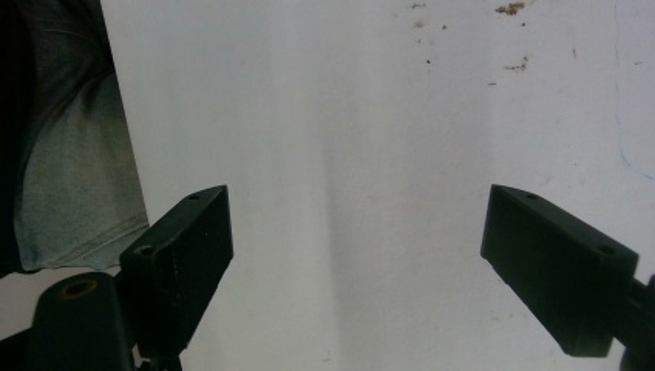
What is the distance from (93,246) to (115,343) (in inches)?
12.66

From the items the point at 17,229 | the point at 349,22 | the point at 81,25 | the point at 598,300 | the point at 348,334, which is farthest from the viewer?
the point at 81,25

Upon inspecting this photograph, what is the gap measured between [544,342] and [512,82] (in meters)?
0.17

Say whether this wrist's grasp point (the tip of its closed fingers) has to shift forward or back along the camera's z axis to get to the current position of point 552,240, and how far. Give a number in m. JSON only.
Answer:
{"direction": "back", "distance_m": 0.036}

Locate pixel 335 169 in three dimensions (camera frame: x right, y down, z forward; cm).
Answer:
(0.6, -1.0, 20.9)

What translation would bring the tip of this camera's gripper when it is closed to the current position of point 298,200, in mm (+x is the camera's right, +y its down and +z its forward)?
(-26, 3, 99)

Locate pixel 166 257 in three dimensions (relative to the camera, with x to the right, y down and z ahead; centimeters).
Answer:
(-3.3, 1.5, 6.8)

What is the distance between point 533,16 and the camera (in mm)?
196

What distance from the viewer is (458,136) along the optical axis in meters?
0.21

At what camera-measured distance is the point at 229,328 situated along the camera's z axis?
224 millimetres

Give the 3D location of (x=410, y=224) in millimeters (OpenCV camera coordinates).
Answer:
(53, 25, 214)

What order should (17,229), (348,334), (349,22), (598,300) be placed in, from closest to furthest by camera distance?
(598,300) → (349,22) → (348,334) → (17,229)

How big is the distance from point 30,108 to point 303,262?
280mm

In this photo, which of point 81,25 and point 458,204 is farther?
point 81,25

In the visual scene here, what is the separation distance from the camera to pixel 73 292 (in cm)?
6.4

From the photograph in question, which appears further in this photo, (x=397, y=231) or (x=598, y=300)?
(x=397, y=231)

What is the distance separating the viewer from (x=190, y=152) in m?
0.21

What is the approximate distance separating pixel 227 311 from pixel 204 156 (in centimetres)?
10.3

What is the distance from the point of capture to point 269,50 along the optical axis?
0.20 m

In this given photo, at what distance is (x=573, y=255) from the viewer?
71 millimetres

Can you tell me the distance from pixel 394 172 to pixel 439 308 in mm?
97

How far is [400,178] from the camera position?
0.21 metres

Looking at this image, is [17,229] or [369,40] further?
[17,229]

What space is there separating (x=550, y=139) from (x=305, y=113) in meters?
0.15

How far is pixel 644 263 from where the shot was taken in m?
0.22

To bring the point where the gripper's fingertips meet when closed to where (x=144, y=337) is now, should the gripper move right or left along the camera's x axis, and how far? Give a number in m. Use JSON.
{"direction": "left", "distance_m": 0.047}

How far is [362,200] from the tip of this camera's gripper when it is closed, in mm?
100
